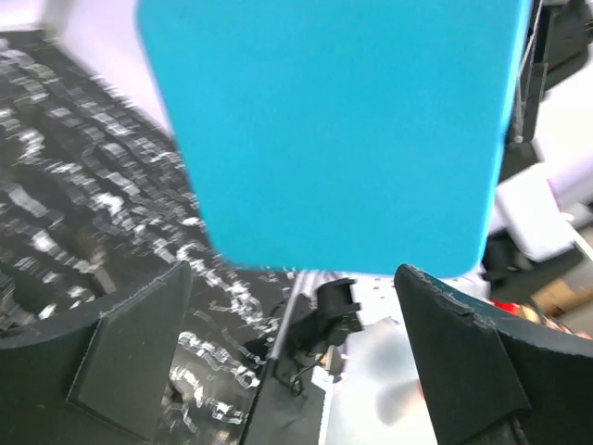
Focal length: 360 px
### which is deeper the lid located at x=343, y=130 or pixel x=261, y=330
pixel x=261, y=330

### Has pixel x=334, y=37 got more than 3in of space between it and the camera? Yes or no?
yes

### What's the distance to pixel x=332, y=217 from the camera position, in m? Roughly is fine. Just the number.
0.23

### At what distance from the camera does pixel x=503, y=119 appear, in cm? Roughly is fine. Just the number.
17

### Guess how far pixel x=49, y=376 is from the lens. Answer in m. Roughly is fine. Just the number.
0.07

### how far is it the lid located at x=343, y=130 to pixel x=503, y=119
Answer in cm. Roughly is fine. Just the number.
8

